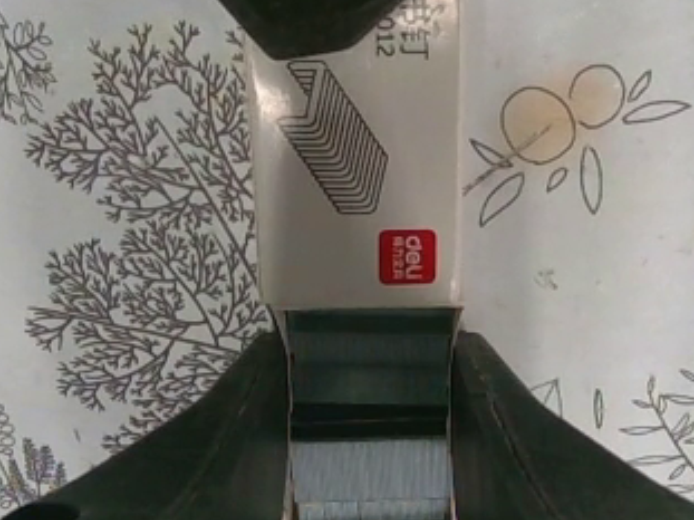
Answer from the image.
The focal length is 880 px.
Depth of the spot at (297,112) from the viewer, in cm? The depth is 12.3 cm.
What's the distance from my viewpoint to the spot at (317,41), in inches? I'd estimate 4.3 in.
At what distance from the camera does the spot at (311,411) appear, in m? The spot at (311,411) sits about 0.142 m away.
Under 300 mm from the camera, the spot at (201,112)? yes
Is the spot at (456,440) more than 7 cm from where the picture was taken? yes
